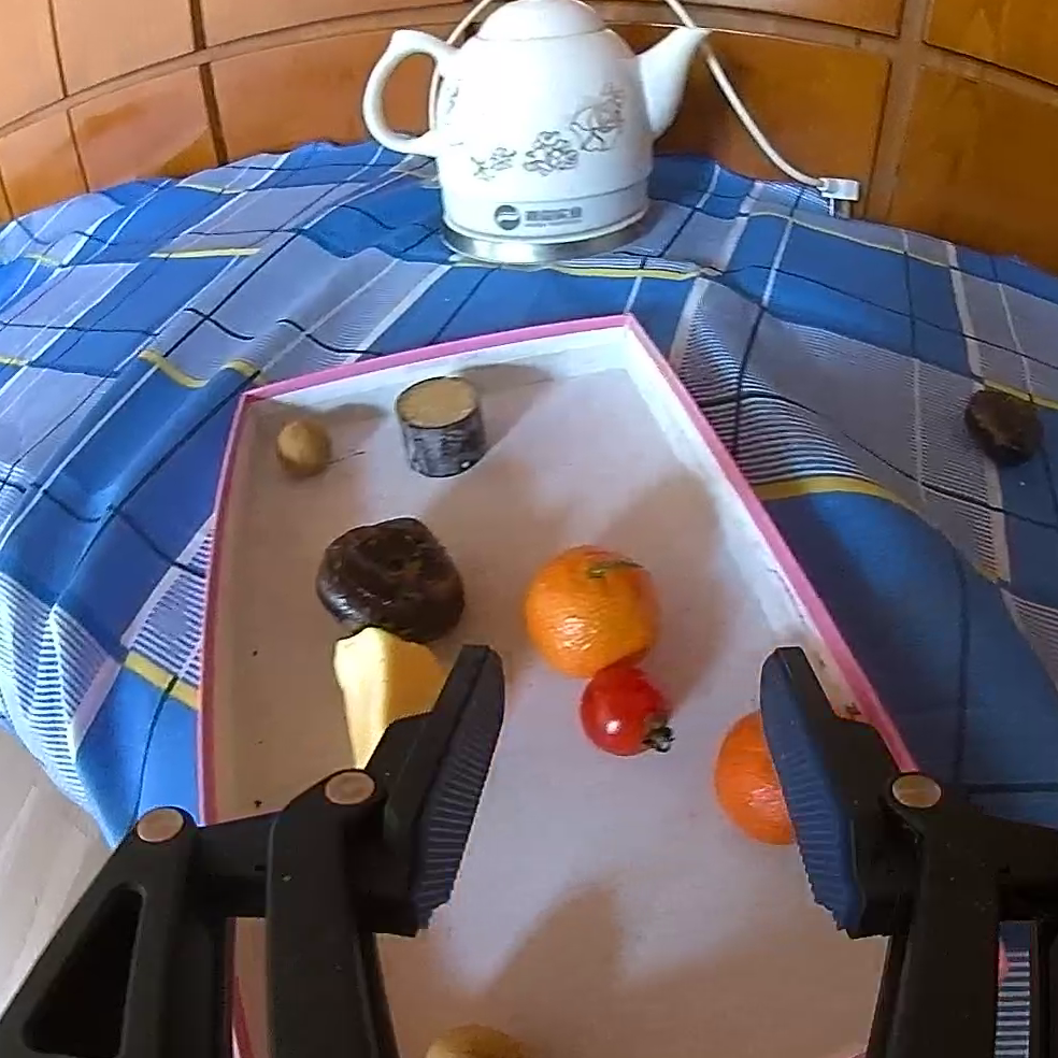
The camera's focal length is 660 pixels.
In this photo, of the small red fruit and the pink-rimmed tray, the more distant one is the pink-rimmed tray.
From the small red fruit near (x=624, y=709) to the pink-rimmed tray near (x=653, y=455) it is thirteen centimetres.
